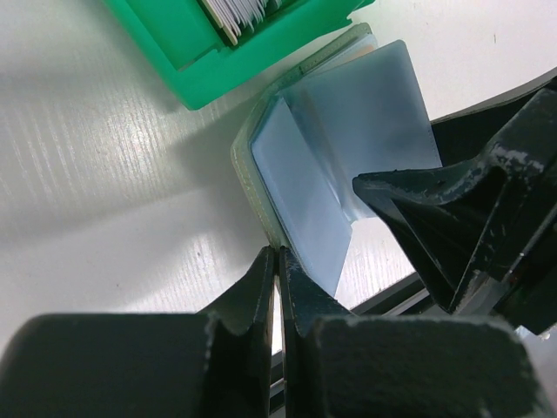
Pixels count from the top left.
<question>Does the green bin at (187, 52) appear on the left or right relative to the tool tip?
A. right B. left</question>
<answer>B.</answer>
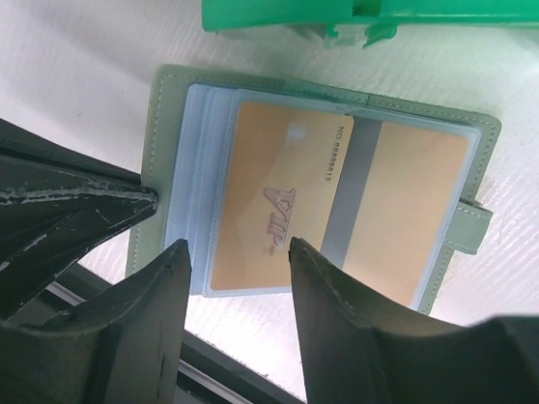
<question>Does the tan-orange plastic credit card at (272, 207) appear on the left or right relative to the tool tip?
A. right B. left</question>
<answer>A.</answer>
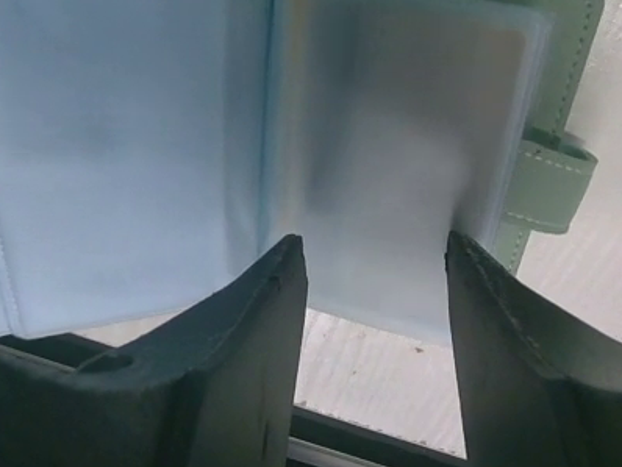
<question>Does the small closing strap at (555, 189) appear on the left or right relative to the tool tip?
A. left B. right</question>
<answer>B.</answer>
